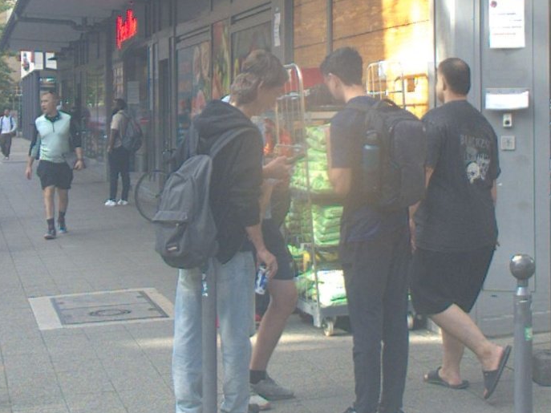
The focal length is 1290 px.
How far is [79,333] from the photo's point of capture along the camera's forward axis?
9.14 metres

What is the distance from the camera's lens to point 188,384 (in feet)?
20.9

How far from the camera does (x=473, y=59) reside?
273 inches

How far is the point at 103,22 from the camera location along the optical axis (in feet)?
95.6

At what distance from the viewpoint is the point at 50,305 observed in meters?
10.4

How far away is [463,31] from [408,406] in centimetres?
277

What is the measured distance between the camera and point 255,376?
642 cm

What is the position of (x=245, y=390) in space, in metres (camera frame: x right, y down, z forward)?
(-0.15, 0.86, 6.47)

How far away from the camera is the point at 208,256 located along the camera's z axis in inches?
237

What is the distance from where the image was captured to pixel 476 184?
6.79m

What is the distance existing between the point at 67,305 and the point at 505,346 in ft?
15.1

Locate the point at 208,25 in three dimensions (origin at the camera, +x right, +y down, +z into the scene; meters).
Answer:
(-0.87, -2.23, 16.60)

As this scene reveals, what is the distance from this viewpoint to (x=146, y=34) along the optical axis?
22175 mm

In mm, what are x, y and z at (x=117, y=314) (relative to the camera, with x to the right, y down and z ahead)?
(-1174, 768, 9645)

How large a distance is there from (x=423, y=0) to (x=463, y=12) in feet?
2.65
